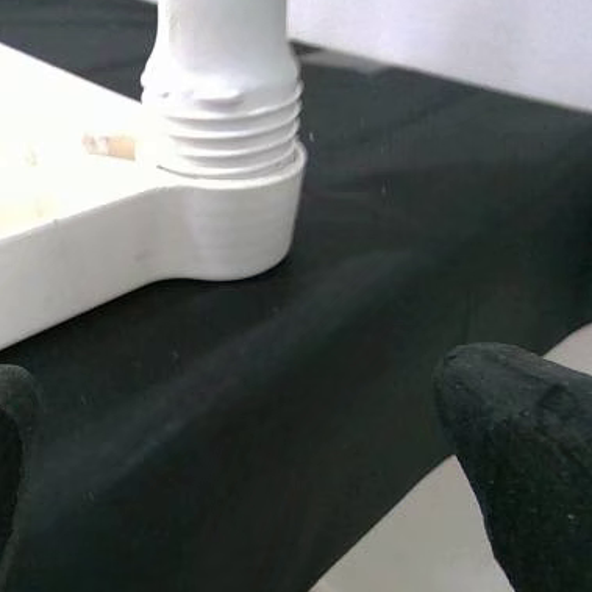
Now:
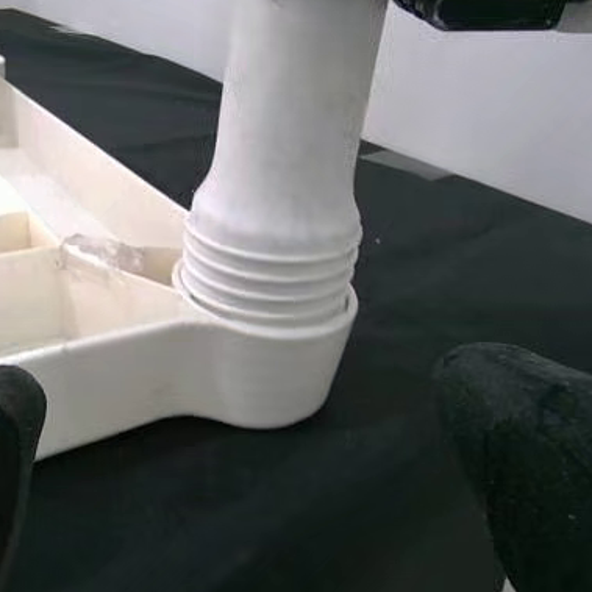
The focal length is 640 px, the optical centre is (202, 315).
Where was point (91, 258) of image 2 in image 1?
[59, 150]
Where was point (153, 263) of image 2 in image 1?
[117, 147]
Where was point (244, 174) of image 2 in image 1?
[189, 41]
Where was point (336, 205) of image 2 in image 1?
[275, 61]
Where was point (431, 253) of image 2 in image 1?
[370, 126]
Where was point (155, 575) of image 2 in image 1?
[164, 402]
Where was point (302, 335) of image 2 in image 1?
[261, 184]
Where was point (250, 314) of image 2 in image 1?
[213, 171]
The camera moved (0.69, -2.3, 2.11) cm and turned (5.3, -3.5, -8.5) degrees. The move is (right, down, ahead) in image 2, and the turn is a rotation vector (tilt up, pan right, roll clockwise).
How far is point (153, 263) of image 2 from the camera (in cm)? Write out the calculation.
Match in image 1: (117, 147)
Lens distortion: small
Without the rotation = (117, 147) rotated by (-5.3, 3.5, 8.5) degrees = (178, 202)
Disparity in y = 202 − 263 = -61 px
Pixels from centre = 202 − 315 = -113 px
Depth = (focal length × move down − pixels from centre × move ahead) ÷ disparity = (640 × (-2.3) − (-113) × 2.11) ÷ (-61) = (-1472 − (-238.43)) ÷ (-61) = -1233.57 ÷ (-61) = 20.2 cm
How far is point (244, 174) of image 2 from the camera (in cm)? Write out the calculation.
Match in image 1: (189, 41)
Lens distortion: small
Without the rotation = (189, 41) rotated by (-5.3, 3.5, 8.5) degrees = (263, 112)
Disparity in y = 112 − 174 = -62 px
Pixels from centre = 112 − 315 = -203 px
Depth = (focal length × move down − pixels from centre × move ahead) ÷ disparity = (640 × (-2.3) − (-203) × 2.11) ÷ (-62) = (-1472 − (-428.33)) ÷ (-62) = -1043.67 ÷ (-62) = 16.8 cm
